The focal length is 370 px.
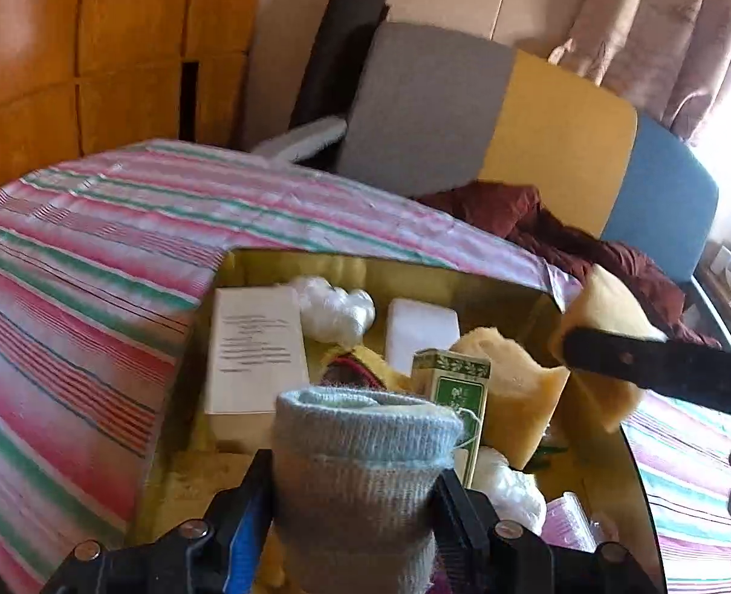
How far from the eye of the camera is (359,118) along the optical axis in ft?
3.11

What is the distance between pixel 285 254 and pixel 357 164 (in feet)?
2.62

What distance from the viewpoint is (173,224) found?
1.239 feet

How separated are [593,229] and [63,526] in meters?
1.15

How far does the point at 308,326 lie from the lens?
0.825 ft

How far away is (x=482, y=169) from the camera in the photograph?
0.91 meters

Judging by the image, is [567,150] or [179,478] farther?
[567,150]

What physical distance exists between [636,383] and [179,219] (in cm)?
43.7

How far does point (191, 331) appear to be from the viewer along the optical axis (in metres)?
0.19

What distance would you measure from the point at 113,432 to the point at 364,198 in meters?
0.41

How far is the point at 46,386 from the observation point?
19.0 centimetres

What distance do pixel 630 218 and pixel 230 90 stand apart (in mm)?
1322

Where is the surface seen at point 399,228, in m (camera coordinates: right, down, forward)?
(0.042, -0.084, 0.449)

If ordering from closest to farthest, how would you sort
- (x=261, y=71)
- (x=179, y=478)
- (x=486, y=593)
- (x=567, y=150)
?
(x=486, y=593), (x=179, y=478), (x=567, y=150), (x=261, y=71)

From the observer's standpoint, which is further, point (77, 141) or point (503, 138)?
point (503, 138)

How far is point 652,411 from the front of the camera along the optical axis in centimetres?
30.1

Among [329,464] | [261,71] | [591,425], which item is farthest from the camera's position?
[261,71]

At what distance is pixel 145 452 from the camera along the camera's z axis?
17.8 centimetres

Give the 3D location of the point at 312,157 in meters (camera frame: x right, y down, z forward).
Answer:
(-0.145, -0.406, 1.016)

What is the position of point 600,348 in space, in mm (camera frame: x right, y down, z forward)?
(100, 17, 134)

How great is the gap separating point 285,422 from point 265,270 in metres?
0.20

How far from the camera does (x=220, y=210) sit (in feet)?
1.35

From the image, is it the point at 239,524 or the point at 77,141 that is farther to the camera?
the point at 77,141
